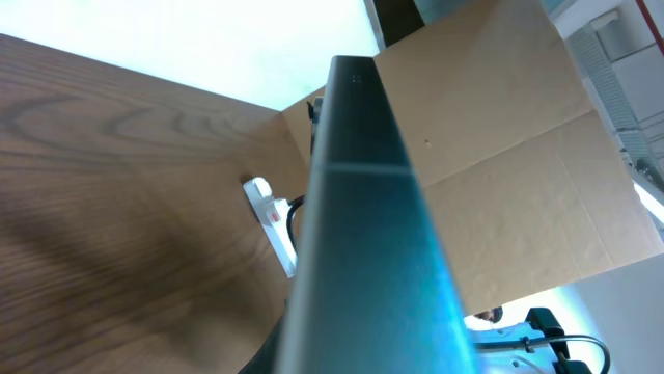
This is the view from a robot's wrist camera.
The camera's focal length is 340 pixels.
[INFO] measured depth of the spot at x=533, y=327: 13.9 inches.
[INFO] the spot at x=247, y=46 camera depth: 24.1 inches.
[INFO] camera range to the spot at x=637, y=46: 96.7 inches.
